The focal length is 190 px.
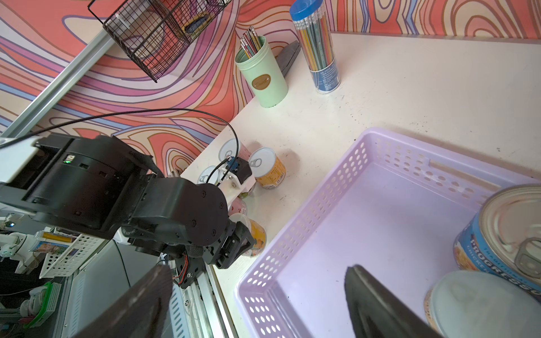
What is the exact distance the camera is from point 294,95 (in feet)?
1.945

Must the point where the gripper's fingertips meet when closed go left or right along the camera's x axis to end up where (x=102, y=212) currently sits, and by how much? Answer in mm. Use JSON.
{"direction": "left", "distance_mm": 147}

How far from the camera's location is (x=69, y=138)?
183 millimetres

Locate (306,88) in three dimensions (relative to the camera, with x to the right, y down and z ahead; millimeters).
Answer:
(138, -230, 582)

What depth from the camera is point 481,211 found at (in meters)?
0.183

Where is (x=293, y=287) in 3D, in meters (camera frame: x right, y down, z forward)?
(0.057, 0.195, 0.332)

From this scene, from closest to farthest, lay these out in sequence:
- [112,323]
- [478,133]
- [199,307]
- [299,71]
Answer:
[112,323], [478,133], [199,307], [299,71]

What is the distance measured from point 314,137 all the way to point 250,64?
0.843 ft

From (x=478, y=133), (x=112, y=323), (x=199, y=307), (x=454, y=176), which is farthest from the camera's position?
(x=199, y=307)

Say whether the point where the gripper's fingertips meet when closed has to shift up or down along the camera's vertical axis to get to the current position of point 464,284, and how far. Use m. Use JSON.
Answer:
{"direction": "down", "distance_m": 0.053}

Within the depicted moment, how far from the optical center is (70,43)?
0.447 meters

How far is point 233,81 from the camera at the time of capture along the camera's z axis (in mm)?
698

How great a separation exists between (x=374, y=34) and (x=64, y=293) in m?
1.325

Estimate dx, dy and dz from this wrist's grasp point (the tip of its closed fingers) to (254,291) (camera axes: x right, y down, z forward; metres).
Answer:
(-0.013, 0.146, 0.230)

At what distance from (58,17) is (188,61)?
0.285 m

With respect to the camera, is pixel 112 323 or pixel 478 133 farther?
pixel 478 133

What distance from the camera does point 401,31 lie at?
51.1 cm

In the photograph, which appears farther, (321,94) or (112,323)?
(321,94)

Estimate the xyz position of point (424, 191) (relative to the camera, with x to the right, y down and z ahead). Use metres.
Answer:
(0.264, 0.035, 0.306)

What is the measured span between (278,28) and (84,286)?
1085 millimetres

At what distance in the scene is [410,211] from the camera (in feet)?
0.991

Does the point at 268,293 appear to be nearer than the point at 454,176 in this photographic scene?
No

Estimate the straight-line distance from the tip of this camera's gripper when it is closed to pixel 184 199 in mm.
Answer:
107

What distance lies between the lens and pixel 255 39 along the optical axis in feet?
1.772

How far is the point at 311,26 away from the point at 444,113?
301mm

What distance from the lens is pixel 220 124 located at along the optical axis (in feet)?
2.431

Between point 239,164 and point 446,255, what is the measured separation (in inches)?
12.66
